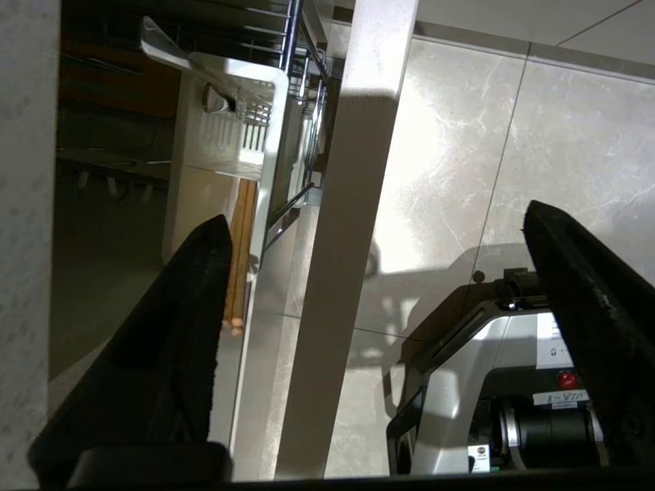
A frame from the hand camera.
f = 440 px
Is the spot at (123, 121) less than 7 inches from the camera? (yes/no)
No.
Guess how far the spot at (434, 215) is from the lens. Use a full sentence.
The camera sees the spot at (434, 215) at a depth of 36 inches.
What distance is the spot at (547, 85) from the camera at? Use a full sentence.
As far as I can tell, the spot at (547, 85) is 33 inches from the camera.
